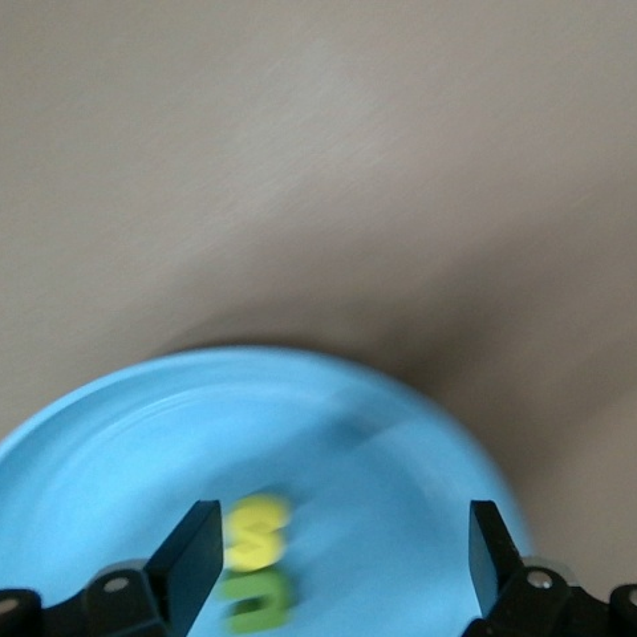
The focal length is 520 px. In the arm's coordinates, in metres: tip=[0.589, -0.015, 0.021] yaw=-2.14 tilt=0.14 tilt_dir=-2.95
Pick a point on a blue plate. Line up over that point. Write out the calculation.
Blue plate: at (388, 450)
Where the gripper would land: (343, 484)
Gap right in the picture ≈ 0.017 m
Gap up in the picture ≈ 0.013 m
Picture right, in the arm's axes = (cos(yaw), sin(yaw)) = (cos(-2.14), sin(-2.14)) = (-0.539, -0.842)
Picture up, in the arm's axes = (-sin(yaw), cos(yaw)) = (0.842, -0.539)
Move = gap right * picture right + gap up * picture up = 0.017 * (-0.539, -0.842) + 0.013 * (0.842, -0.539) = (0.002, -0.021) m
Goal = tip + move = (0.589, -0.015) + (0.002, -0.021) = (0.591, -0.036) m
Length of the move = sqrt(0.002^2 + (-0.021)^2) = 0.021 m
Lined up before the move (within 0.02 m)? 0.021 >= 0.02, so no
